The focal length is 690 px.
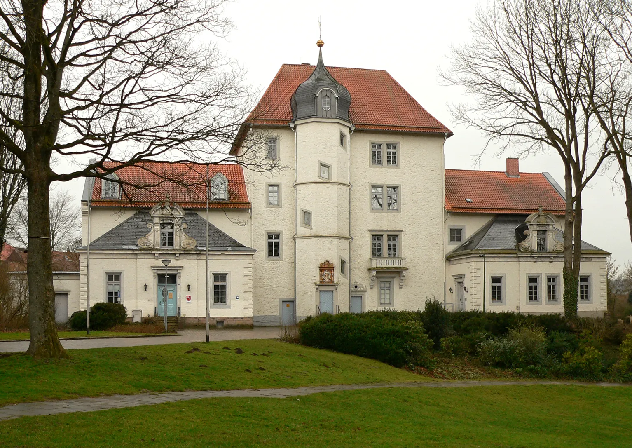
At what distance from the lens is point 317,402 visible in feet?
47.8

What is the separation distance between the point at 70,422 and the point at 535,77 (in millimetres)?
27350

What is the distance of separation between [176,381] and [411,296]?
1086 inches

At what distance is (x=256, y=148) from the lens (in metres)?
18.4

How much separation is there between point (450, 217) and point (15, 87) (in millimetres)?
25966

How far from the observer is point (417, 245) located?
41938 mm

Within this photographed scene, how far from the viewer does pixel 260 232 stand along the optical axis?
1580 inches

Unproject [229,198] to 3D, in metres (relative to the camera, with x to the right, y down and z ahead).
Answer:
(-5.05, -1.47, 40.12)

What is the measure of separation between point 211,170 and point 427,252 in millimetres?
14064

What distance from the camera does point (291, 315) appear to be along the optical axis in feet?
131

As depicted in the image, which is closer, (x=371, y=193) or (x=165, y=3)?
(x=165, y=3)

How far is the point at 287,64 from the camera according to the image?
147 feet

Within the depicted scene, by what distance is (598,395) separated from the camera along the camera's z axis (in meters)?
20.4

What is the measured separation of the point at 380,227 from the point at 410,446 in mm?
30845

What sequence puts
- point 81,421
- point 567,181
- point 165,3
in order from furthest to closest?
point 567,181
point 165,3
point 81,421

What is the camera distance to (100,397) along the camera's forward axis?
13.2 metres

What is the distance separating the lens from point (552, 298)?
40.7 metres

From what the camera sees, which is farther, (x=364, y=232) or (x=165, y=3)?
(x=364, y=232)

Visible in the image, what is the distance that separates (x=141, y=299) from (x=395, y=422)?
82.1 feet

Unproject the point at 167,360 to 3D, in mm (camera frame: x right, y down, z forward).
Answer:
(-3910, 3579, 18047)

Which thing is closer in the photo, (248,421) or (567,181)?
(248,421)

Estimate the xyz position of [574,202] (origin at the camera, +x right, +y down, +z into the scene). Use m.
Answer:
(13.62, -1.13, 36.06)

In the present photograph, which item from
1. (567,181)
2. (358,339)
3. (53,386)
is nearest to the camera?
(53,386)
